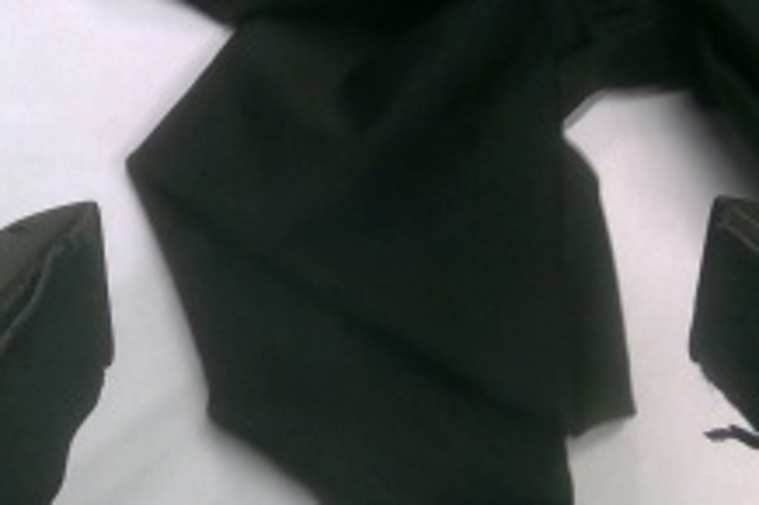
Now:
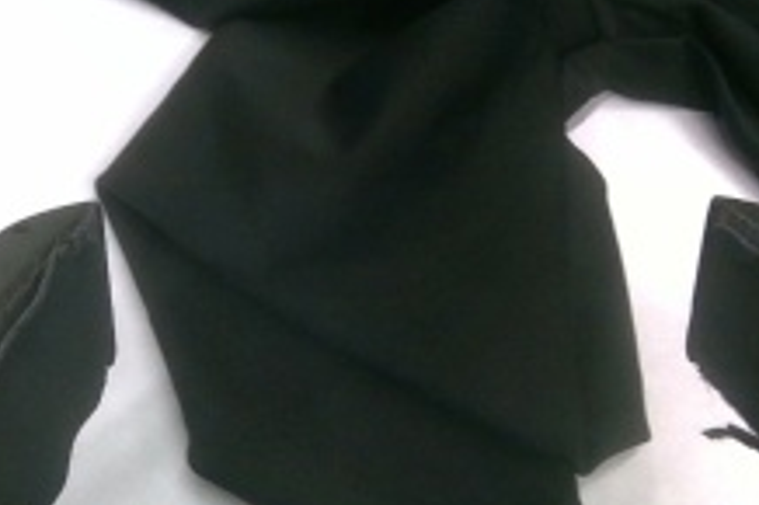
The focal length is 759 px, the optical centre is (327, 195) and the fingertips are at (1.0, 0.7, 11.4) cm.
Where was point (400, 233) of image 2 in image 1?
[407, 215]
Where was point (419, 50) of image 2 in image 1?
[428, 50]
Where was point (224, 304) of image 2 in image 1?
[243, 274]
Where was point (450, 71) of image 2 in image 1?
[457, 70]
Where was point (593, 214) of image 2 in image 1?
[587, 207]
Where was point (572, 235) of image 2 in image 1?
[567, 225]
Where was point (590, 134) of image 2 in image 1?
[584, 133]
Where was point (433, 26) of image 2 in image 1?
[442, 28]
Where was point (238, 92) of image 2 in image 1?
[260, 82]
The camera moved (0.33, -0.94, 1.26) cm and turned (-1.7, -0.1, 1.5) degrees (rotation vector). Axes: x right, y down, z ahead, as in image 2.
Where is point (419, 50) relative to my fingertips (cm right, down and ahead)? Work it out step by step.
In image 1: (428, 50)
Lens distortion: small
Without the rotation = (428, 50) rotated by (1.7, 0.1, -1.5) degrees = (426, 24)
Parallax in y = 24 − 50 = -26 px
Pixels from centre = 24 − 195 = -171 px
Depth = (focal length × move down − pixels from centre × move ahead) ÷ parallax = (759 × (-0.94) − (-171) × 1.26) ÷ (-26) = (-713.46 − (-215.46)) ÷ (-26) = -498 ÷ (-26) = 19.2 cm
Right of the camera = (x − centre x) × depth ÷ focal length = (419 − 327) × 19.2 ÷ 759 = 2.3 cm
Down from the camera = (y − centre y) × depth ÷ focal length = (50 − 195) × 19.2 ÷ 759 = -3.7 cm
From the fingertips = (right, down, depth) − fingertips = (2.3, -3.7, 19.2) − (1.0, 0.7, 11.4) = (1.3, -4.4, 7.8) cm
Between the fingers? no
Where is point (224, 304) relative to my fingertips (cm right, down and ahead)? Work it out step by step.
In image 1: (243, 274)
Lens distortion: small
Without the rotation = (243, 274) rotated by (1.7, 0.1, -1.5) degrees = (246, 253)
Parallax in y = 253 − 304 = -51 px
Pixels from centre = 253 − 195 = 58 px
Depth = (focal length × move down − pixels from centre × move ahead) ÷ parallax = (759 × (-0.94) − 58 × 1.26) ÷ (-51) = (-713.46 − 73.08) ÷ (-51) = -786.54 ÷ (-51) = 15.4 cm
Right of the camera = (x − centre x) × depth ÷ focal length = (224 − 327) × 15.4 ÷ 759 = -2.1 cm
Down from the camera = (y − centre y) × depth ÷ focal length = (304 − 195) × 15.4 ÷ 759 = 2.2 cm
From the fingertips = (right, down, depth) − fingertips = (-2.1, 2.2, 15.4) − (1.0, 0.7, 11.4) = (-3.1, 1.5, 4.0) cm
Between the fingers? no
